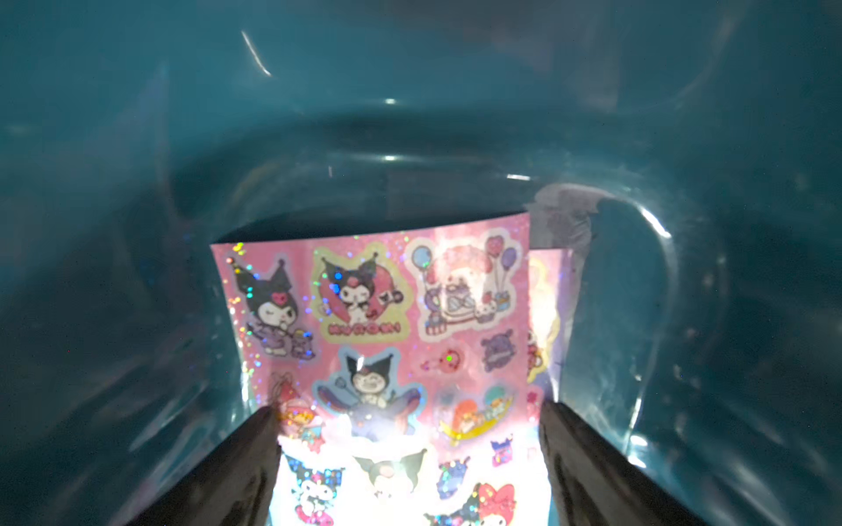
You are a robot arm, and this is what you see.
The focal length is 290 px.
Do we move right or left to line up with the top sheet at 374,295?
Left.

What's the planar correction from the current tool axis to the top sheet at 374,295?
Left 1.1 cm, up 4.2 cm.

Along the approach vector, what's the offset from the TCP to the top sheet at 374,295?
0.5 cm.

